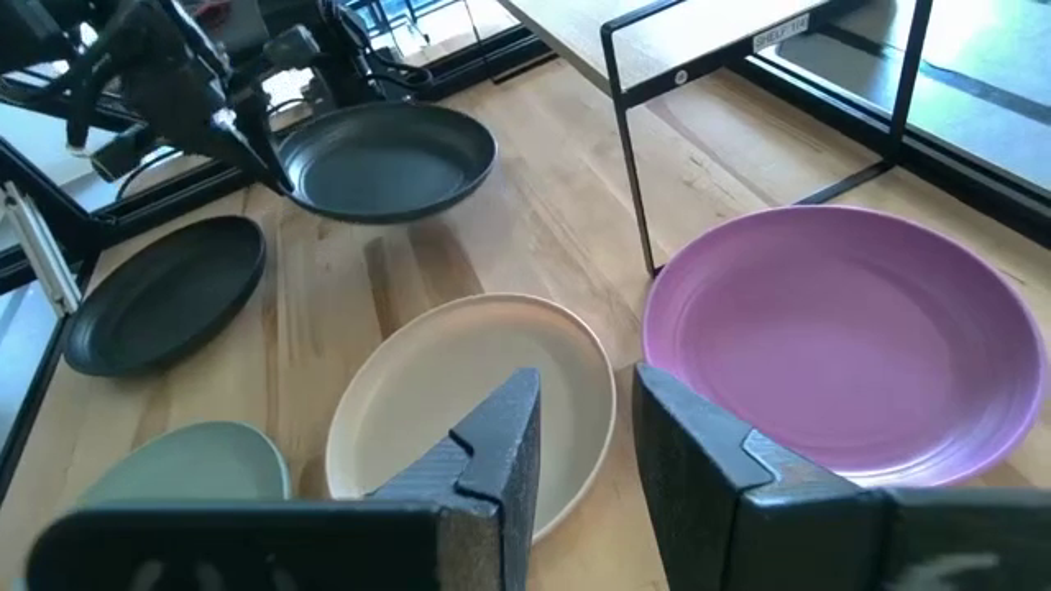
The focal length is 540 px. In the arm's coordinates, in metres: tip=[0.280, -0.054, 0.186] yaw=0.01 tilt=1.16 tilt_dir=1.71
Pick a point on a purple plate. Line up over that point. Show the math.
Purple plate: pixel (846, 335)
Where the gripper would land: below the picture
Error right in the picture ≈ 0.125 m
Error up in the picture ≈ 0.141 m
Picture right, in the arm's axes = (cos(yaw), sin(yaw)) = (cos(0.01), sin(0.01)) = (1.000, 0.010)
Picture up, in the arm's axes = (-sin(yaw), cos(yaw)) = (-0.010, 1.000)
Move = error right · picture right + error up · picture up = 0.125 · (1.000, 0.010) + 0.141 · (-0.010, 1.000) = (0.124, 0.142) m
Goal = tip + move = (0.280, -0.054) + (0.124, 0.142) = (0.404, 0.088) m
Length of the move = √(0.124² + 0.142²) = 0.189 m
Lined up already (within 0.02 m)? 0.189 ≥ 0.02, so no
